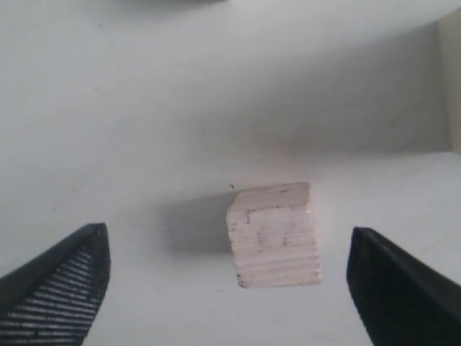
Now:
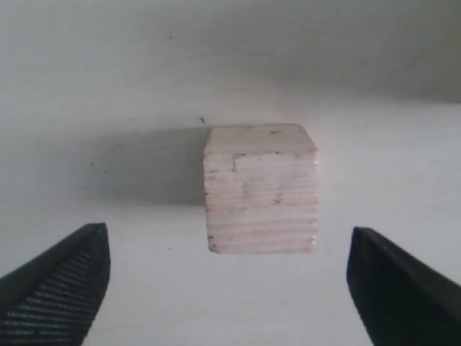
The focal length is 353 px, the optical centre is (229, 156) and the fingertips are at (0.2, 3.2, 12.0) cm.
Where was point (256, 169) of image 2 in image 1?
[264, 220]
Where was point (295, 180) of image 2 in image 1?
[295, 227]
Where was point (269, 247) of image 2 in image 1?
[285, 281]
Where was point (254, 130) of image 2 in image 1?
[269, 190]
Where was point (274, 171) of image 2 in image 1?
[278, 221]
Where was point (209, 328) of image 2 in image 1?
out of view
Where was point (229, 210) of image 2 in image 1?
[249, 253]
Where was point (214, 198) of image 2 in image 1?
[237, 245]
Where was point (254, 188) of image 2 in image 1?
[265, 235]
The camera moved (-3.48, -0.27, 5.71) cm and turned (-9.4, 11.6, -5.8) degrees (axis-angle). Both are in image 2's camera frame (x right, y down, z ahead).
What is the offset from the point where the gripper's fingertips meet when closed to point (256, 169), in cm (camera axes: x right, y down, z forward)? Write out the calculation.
In image 1: (264, 220)
Lens distortion: small
Without the rotation = (264, 220) rotated by (9.4, -11.6, 5.8) degrees = (189, 161)
Shift in x = 189 - 256 = -67 px
Pixels from centre = 189 - 229 = -40 px
Depth = (focal length * move right - pixels from centre * move ahead) / shift = (353 * (-3.48) - (-40) * 5.71) / (-67) = (-1228.44 - (-228.4)) / (-67) = -1000.04 / (-67) = 14.9 cm
Right of the camera = (x - centre x) * depth / focal length = (256 - 229) * 14.9 / 353 = 1.1 cm
Down from the camera = (y - centre y) * depth / focal length = (169 - 156) * 14.9 / 353 = 0.5 cm
From the fingertips = (right, down, depth) - fingertips = (1.1, 0.5, 14.9) - (0.2, 3.2, 12.0) = (0.9, -2.7, 2.9) cm
Would closing now pinch that exact spot? no
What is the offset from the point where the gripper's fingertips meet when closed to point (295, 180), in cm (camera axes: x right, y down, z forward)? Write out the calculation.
In image 1: (295, 227)
Lens distortion: small
Without the rotation = (295, 227) rotated by (9.4, -11.6, 5.8) degrees = (218, 170)
Shift in x = 218 - 295 = -77 px
Pixels from centre = 218 - 229 = -11 px
Depth = (focal length * move right - pixels from centre * move ahead) / shift = (353 * (-3.48) - (-11) * 5.71) / (-77) = (-1228.44 - (-62.81)) / (-77) = -1165.63 / (-77) = 15.1 cm
Right of the camera = (x - centre x) * depth / focal length = (295 - 229) * 15.1 / 353 = 2.8 cm
Down from the camera = (y - centre y) * depth / focal length = (180 - 156) * 15.1 / 353 = 1.0 cm
From the fingertips = (right, down, depth) - fingertips = (2.8, 1.0, 15.1) - (0.2, 3.2, 12.0) = (2.6, -2.2, 3.1) cm
Would closing now pinch that exact spot? no
